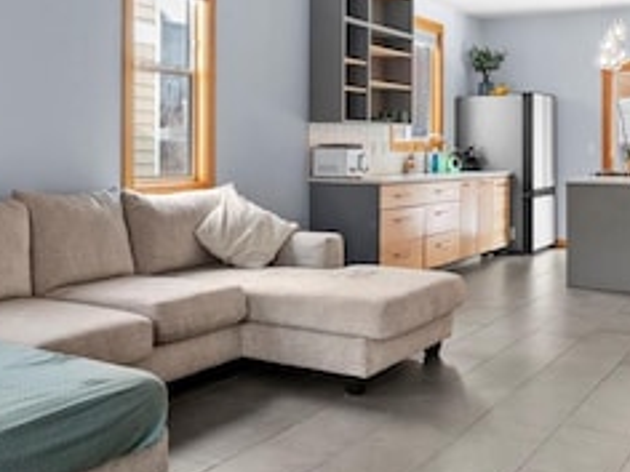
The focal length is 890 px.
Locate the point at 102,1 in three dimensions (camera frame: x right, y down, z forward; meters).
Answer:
(-1.21, -1.33, 4.86)

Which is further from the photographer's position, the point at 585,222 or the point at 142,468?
the point at 585,222

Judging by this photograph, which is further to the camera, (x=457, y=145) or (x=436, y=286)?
(x=457, y=145)

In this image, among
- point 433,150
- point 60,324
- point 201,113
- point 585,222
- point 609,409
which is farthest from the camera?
point 433,150

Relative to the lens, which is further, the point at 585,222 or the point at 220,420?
the point at 585,222

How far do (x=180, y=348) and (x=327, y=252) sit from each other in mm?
1362

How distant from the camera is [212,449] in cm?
345

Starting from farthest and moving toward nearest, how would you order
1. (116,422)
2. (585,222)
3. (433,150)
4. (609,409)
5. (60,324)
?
1. (433,150)
2. (585,222)
3. (609,409)
4. (60,324)
5. (116,422)

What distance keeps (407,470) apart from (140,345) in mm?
1125

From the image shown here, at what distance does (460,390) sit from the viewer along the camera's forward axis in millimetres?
4337

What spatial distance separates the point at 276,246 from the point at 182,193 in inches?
28.3

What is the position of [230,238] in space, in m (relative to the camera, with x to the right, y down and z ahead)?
(-0.47, 0.01, 4.94)

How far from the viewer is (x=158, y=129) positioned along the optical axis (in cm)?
558

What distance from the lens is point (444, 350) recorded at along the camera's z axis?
514 cm

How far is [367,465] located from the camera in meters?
3.34

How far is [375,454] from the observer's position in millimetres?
3453

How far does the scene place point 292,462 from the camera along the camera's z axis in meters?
3.34

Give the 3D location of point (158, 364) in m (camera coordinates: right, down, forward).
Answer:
(-0.67, 0.54, 3.81)

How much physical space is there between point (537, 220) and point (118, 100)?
231 inches

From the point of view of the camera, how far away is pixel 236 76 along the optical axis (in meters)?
6.04

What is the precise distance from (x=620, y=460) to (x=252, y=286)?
5.81ft

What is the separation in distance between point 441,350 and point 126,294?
6.38 feet

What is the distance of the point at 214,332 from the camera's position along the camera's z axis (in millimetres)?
4184
